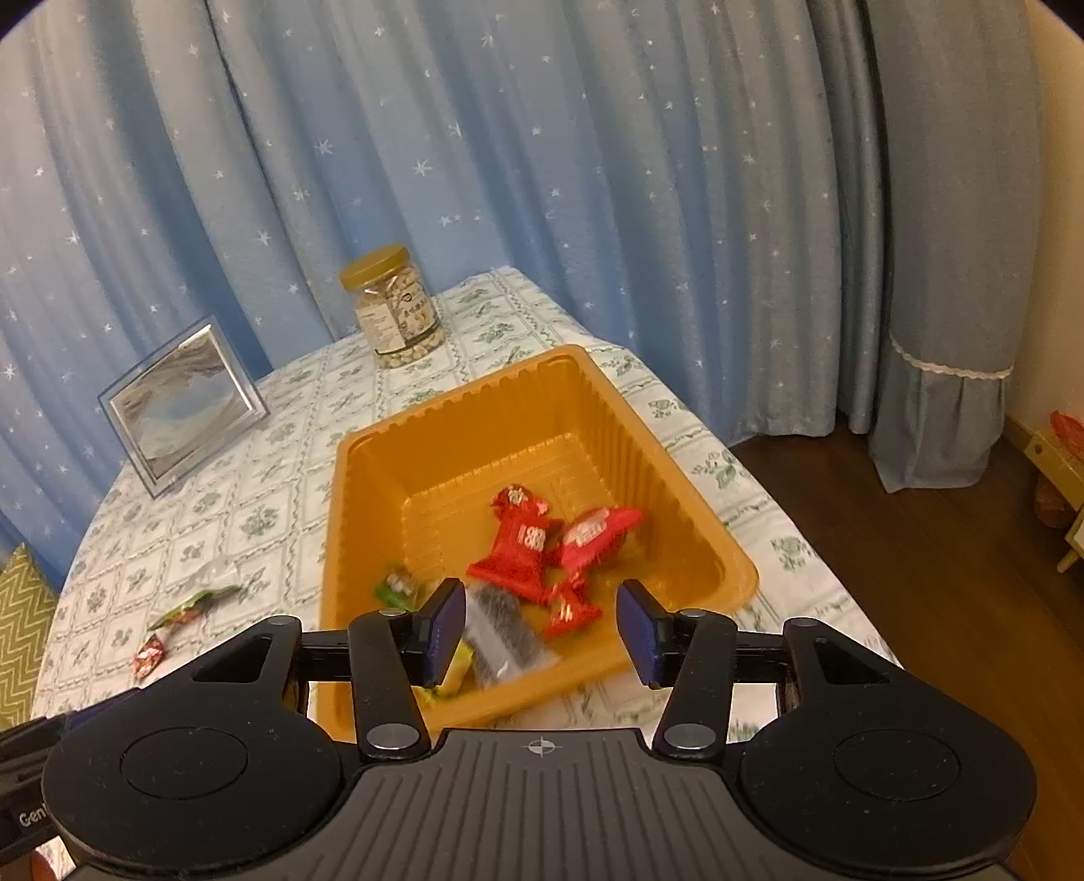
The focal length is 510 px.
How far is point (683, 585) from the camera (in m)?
0.261
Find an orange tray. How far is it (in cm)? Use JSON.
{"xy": [543, 423], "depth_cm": 42.0}
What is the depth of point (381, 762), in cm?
5.3
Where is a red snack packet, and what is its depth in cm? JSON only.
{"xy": [596, 533], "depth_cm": 27.7}
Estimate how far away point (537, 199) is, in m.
0.859
